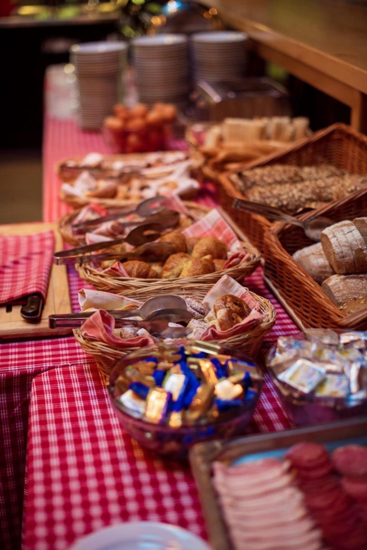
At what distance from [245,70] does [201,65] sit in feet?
0.74

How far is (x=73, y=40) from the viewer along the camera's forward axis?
573cm

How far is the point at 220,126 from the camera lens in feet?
7.91

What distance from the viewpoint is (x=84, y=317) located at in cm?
109

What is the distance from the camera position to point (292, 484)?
28.6 inches

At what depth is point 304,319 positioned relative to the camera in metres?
1.21

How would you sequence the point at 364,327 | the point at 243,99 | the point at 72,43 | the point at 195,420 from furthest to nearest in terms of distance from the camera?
the point at 72,43 > the point at 243,99 > the point at 364,327 > the point at 195,420

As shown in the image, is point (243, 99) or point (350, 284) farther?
point (243, 99)

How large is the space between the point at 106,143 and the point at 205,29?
1218mm

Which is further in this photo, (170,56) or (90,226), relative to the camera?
(170,56)

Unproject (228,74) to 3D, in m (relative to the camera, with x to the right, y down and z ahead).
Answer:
(0.21, -0.96, 2.90)

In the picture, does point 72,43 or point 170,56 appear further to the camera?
point 72,43

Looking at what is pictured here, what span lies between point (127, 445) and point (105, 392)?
0.49ft

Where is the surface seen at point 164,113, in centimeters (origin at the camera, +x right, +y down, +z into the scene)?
(-8, -67, 251)

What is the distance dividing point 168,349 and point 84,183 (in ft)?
3.77

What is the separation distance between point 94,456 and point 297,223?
0.75 m

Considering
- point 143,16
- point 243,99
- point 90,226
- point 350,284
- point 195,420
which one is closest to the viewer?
point 195,420

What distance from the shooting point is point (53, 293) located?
4.64ft

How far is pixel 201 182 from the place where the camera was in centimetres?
216

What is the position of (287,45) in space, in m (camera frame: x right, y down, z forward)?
(0.40, -0.88, 2.34)

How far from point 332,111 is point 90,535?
3.11 metres

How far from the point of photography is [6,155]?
218 inches

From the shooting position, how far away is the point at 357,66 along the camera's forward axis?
5.63 ft
